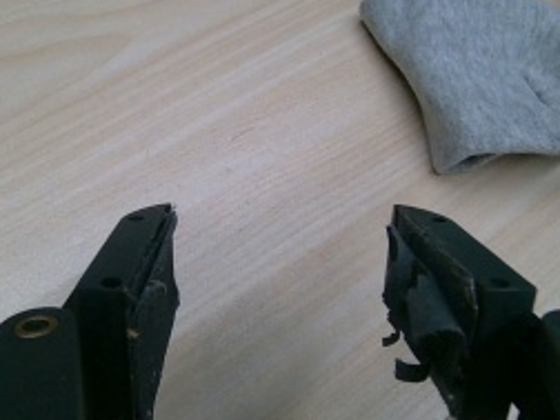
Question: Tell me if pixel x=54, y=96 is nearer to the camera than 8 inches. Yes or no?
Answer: yes

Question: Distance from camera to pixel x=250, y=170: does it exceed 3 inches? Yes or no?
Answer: yes

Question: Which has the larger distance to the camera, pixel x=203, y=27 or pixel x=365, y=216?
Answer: pixel x=203, y=27

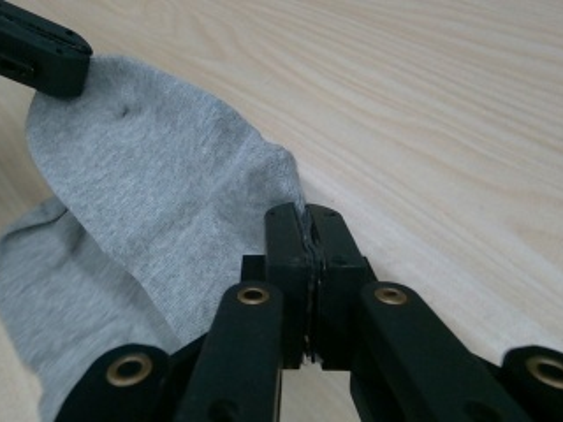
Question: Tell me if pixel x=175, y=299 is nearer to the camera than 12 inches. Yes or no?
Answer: yes

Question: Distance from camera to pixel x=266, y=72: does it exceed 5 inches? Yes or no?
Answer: yes

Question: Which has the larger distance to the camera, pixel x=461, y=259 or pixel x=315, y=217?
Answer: pixel x=461, y=259

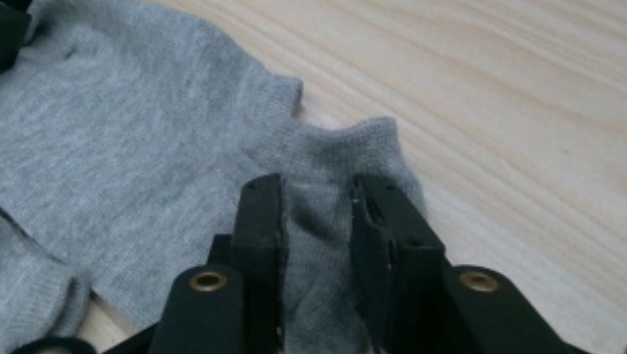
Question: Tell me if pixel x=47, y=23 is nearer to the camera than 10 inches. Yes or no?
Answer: yes

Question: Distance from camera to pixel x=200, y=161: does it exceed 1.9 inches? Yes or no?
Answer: yes

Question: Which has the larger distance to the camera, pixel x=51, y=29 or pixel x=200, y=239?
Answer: pixel x=51, y=29

